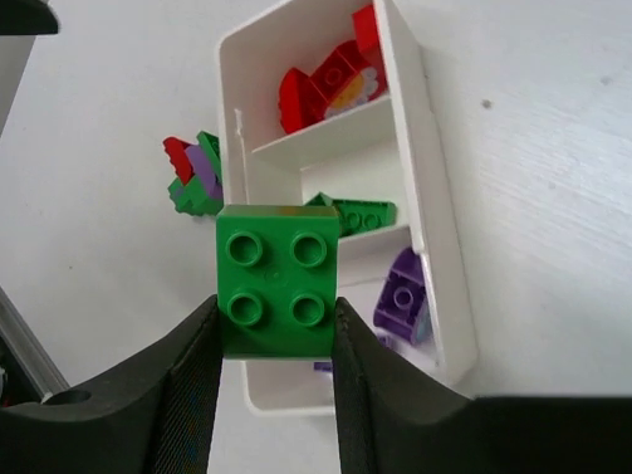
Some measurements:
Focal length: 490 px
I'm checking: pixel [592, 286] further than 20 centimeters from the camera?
yep
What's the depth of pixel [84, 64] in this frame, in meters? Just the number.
0.67
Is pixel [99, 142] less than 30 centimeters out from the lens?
nope
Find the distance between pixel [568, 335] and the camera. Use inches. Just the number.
12
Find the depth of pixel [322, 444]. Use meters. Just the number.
0.39
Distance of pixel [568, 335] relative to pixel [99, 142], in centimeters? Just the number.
57
